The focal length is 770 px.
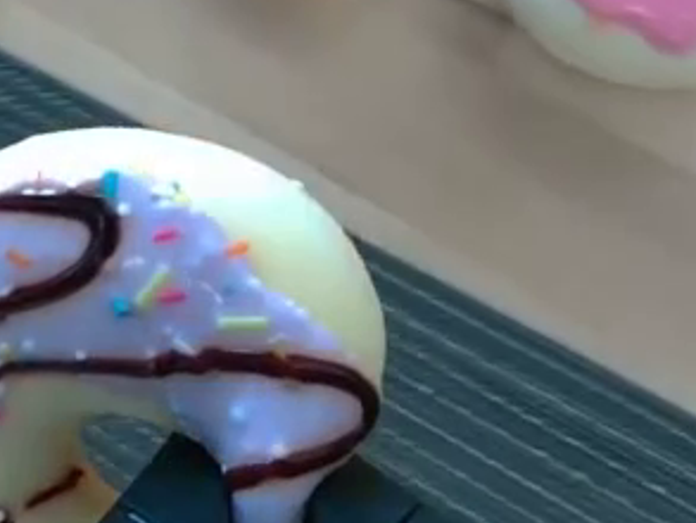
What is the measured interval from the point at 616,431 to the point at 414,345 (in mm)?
52

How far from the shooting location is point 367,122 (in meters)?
0.213

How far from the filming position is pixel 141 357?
0.087 meters

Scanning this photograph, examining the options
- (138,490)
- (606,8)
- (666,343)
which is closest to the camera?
(138,490)

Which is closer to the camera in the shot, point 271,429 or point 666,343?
point 271,429

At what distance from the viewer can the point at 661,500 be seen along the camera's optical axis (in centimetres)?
20.2

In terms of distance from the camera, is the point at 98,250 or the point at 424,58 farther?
the point at 424,58

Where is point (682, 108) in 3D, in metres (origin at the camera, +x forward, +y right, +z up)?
(0.207, 0.077, 0.036)

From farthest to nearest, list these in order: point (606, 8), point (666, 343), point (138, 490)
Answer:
point (666, 343) → point (606, 8) → point (138, 490)

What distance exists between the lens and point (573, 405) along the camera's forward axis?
0.204 m

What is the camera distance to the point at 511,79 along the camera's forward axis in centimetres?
21.0

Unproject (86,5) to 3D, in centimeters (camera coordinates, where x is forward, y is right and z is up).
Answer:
(22.2, -7.6, 7.5)

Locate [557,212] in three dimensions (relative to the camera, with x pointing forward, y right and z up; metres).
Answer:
(0.207, 0.050, 0.012)

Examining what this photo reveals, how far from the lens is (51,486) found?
101 mm

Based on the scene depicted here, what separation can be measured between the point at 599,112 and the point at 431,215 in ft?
0.151

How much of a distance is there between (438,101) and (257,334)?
139 mm

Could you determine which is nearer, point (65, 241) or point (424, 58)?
point (65, 241)

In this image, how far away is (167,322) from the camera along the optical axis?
3.39 inches

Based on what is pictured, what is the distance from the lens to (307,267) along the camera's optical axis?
0.090 metres

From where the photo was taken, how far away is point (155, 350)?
86 mm

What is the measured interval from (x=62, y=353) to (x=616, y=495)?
158mm

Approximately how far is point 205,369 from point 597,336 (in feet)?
0.464
